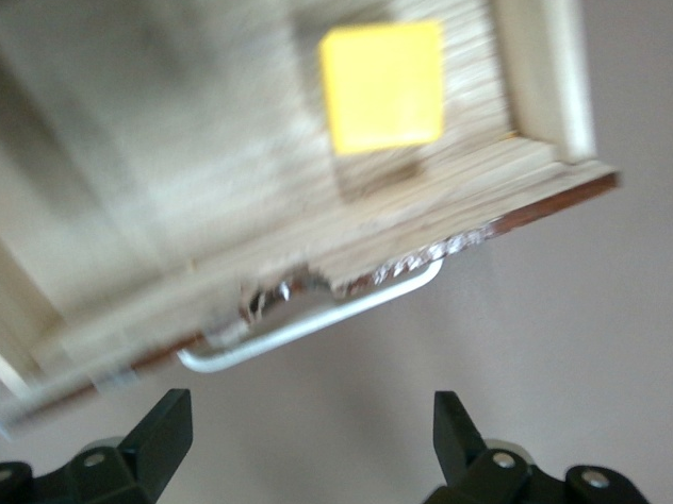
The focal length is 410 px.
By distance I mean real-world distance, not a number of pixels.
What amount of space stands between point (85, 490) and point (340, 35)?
17.8 centimetres

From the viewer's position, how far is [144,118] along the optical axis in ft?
0.788

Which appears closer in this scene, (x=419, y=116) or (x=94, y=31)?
(x=419, y=116)

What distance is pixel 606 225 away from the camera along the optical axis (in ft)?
1.282

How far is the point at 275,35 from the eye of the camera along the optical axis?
0.230m

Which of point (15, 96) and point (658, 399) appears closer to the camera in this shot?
point (15, 96)

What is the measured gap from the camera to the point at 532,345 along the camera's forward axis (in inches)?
16.89

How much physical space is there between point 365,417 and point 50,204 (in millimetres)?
350

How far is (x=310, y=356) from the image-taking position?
0.414 meters

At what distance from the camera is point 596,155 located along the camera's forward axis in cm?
36.7

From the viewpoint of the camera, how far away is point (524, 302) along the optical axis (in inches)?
16.22

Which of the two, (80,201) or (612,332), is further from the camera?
(612,332)

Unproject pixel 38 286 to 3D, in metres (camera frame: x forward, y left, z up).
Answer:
(0.267, 0.194, -0.023)

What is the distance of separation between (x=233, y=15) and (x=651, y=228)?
0.413 m

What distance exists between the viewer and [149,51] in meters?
0.229

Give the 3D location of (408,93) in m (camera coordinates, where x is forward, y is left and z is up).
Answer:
(0.185, -0.032, 0.071)

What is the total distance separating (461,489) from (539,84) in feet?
0.655
